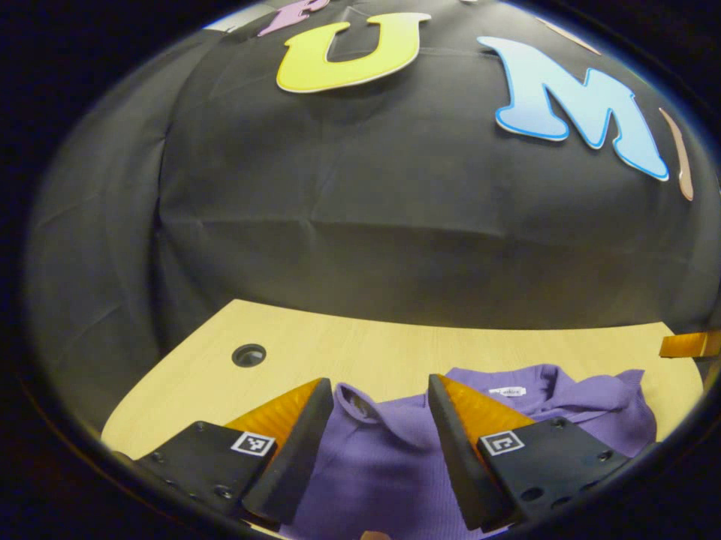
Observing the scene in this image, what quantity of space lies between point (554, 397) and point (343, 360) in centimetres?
30.9

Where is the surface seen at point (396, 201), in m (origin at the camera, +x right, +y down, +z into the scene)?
(0.054, -0.121, 0.355)

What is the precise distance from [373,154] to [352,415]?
1.333 ft

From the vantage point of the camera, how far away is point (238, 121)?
402 millimetres

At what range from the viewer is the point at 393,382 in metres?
0.288

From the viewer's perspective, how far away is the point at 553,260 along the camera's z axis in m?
0.301

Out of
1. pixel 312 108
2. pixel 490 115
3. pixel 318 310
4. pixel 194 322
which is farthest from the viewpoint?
pixel 194 322

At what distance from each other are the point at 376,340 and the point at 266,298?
29.7 centimetres

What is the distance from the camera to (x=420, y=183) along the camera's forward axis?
0.332m

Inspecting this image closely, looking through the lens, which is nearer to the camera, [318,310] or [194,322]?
[318,310]

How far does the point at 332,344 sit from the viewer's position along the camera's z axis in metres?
0.367

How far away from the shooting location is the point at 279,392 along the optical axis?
0.883ft

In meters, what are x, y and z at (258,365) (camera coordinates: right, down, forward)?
(-0.158, 0.162, 0.315)

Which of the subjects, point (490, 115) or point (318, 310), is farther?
point (318, 310)

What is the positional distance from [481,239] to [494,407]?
0.300m

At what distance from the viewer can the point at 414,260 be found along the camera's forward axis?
1.244 ft

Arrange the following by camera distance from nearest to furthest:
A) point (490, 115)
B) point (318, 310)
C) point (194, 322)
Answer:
point (490, 115) → point (318, 310) → point (194, 322)

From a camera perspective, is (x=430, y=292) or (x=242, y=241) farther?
(x=242, y=241)

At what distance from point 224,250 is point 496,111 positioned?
65.2 cm

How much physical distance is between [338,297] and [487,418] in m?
0.392

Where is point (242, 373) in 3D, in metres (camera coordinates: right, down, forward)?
(-0.179, 0.172, 0.297)

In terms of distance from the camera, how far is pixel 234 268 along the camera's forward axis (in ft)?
1.774

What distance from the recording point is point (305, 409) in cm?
10.3
